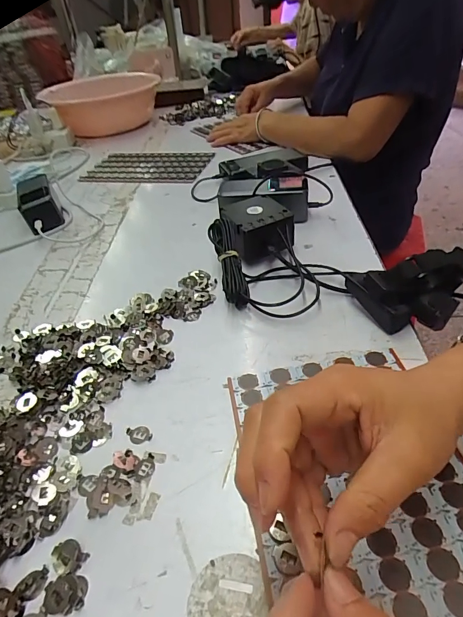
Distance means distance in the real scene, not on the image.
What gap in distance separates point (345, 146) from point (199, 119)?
529 mm

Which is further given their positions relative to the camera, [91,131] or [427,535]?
[91,131]

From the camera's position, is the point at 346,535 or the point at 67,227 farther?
the point at 67,227

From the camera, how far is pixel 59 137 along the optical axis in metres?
0.959

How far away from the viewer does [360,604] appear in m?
0.159

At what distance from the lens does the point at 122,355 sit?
37.9 cm

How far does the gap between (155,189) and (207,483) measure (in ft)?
1.875

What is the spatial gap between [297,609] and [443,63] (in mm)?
799

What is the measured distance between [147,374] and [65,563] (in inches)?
6.34

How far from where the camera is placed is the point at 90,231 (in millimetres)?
617

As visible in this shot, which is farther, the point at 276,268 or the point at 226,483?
the point at 276,268

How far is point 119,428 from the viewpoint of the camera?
0.326 m

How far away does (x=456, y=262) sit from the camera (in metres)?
0.376

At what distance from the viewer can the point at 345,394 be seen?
0.189m

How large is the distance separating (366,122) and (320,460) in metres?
0.644

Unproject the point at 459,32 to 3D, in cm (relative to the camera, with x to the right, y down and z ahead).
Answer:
(38.0, -46.1, 64.9)

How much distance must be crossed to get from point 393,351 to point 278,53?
1.768m

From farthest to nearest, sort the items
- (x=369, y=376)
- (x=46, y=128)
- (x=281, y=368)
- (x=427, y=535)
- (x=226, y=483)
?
(x=46, y=128) > (x=281, y=368) > (x=226, y=483) > (x=427, y=535) > (x=369, y=376)

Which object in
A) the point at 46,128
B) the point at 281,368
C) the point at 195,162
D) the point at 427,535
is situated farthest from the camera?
the point at 46,128

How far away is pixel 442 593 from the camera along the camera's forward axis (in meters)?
0.218

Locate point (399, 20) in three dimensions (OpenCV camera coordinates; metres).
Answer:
(0.262, -0.448, 0.606)

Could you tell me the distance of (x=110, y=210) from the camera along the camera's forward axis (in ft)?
2.219

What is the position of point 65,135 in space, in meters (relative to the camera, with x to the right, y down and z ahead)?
(-0.415, -0.431, 0.963)
